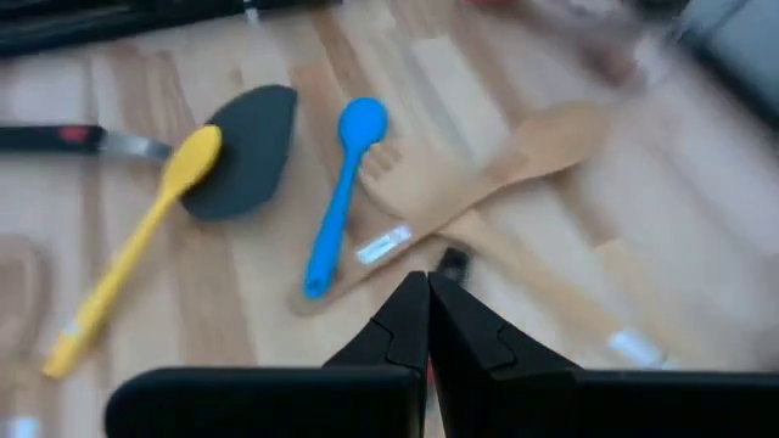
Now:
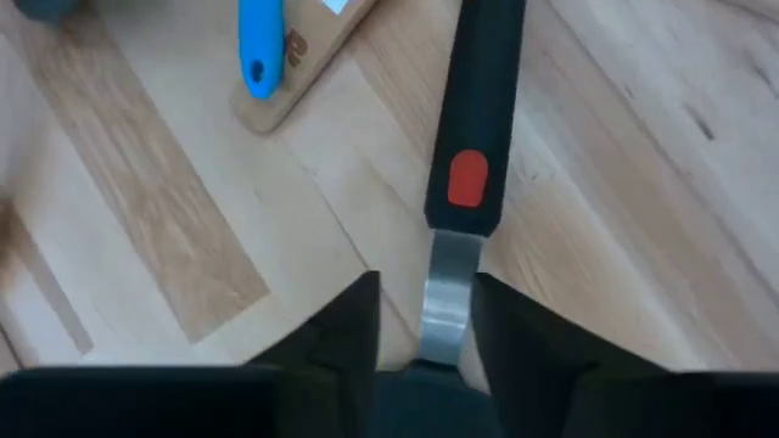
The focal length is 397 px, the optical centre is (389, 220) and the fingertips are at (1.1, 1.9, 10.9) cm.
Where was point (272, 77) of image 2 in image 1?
[320, 289]
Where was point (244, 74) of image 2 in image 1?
[304, 285]
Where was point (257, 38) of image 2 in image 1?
[320, 268]
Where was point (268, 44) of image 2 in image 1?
[325, 272]
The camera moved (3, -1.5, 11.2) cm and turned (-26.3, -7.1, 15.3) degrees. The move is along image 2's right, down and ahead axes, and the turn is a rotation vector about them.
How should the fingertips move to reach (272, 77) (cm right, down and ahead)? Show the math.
Same point in image 1: (320, 289)
Lens distortion: small
With the camera's turn undone = (320, 289) rotated by (26.3, 7.1, -15.3) degrees = (365, 115)
Parallax in x = 365 - 272 = 93 px
Pixels from centre = 365 - 389 = -24 px
Depth = (focal length * move right - pixels from centre * move ahead) / parallax = (397 * 3 - (-24) * 11.2) / 93 = (1191 - (-268.8)) / 93 = 1459.8 / 93 = 15.7 cm
Right of the camera = (x - centre x) * depth / focal length = (272 - 389) * 15.7 / 397 = -4.6 cm
Down from the camera = (y - centre y) * depth / focal length = (77 - 220) * 15.7 / 397 = -5.7 cm
Offset = (right, down, depth) - fingertips = (-4.6, -5.7, 15.7) - (1.1, 1.9, 10.9) = (-5.7, -7.6, 4.8) cm
Is that point where the fingertips would close? no
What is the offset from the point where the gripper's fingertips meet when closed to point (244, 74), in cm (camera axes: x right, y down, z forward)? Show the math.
Same point in image 1: (304, 285)
Lens distortion: small
With the camera's turn undone = (304, 285) rotated by (26.3, 7.1, -15.3) degrees = (349, 115)
Parallax in x = 349 - 244 = 105 px
Pixels from centre = 349 - 389 = -40 px
Depth = (focal length * move right - pixels from centre * move ahead) / parallax = (397 * 3 - (-40) * 11.2) / 105 = (1191 - (-448)) / 105 = 1639 / 105 = 15.6 cm
Right of the camera = (x - centre x) * depth / focal length = (244 - 389) * 15.6 / 397 = -5.7 cm
Down from the camera = (y - centre y) * depth / focal length = (74 - 220) * 15.6 / 397 = -5.7 cm
Offset = (right, down, depth) - fingertips = (-5.7, -5.7, 15.6) - (1.1, 1.9, 10.9) = (-6.8, -7.6, 4.7) cm
Is that point where the fingertips would close? no
